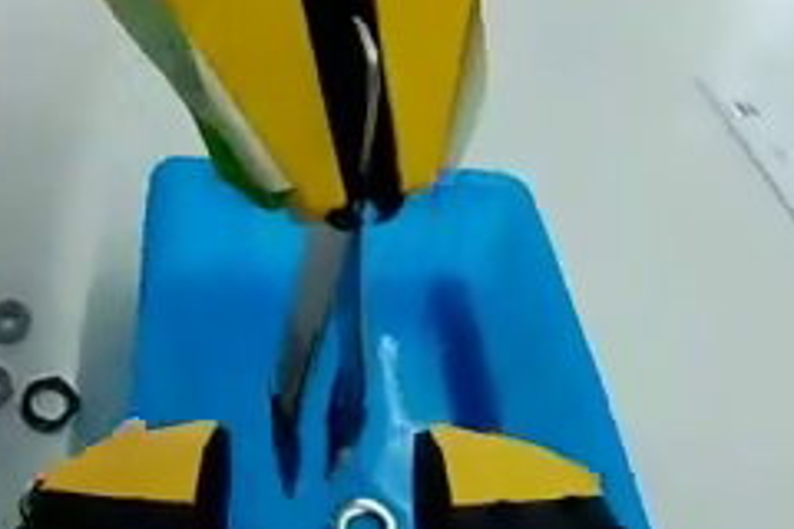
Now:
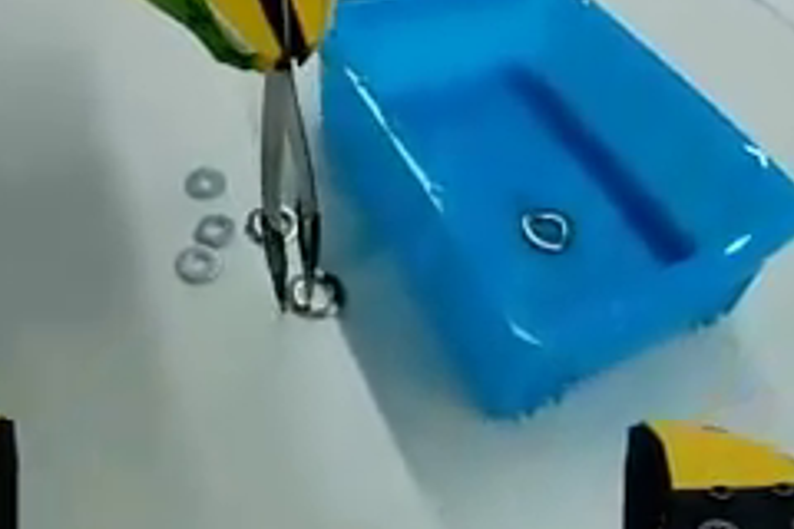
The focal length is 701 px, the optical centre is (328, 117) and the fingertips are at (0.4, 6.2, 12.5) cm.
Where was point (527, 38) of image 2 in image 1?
[472, 260]
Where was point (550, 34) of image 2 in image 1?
[500, 260]
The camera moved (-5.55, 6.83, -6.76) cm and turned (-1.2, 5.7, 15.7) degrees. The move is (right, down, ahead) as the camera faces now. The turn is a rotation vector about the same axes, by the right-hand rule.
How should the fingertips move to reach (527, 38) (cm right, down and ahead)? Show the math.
In image 1: (472, 260)
Lens distortion: small
Without the rotation = (472, 260) rotated by (1.2, -5.7, -15.7) degrees = (431, 209)
Disparity in y = 209 - 38 = 171 px
Pixels from centre = 209 - 117 = 92 px
Depth = (focal length * move down - pixels from centre * move ahead) / disparity = (701 * 6.83 - 92 * (-6.76)) / 171 = (4787.83 - (-621.92)) / 171 = 5409.75 / 171 = 31.6 cm
Right of the camera ≈ 9.3 cm
Down from the camera ≈ -3.7 cm
Offset = (right, down, depth) - fingertips = (9.3, -3.7, 31.6) - (0.4, 6.2, 12.5) = (8.9, -9.9, 19.1) cm
If I closed now, would that point be between the fingertips? no
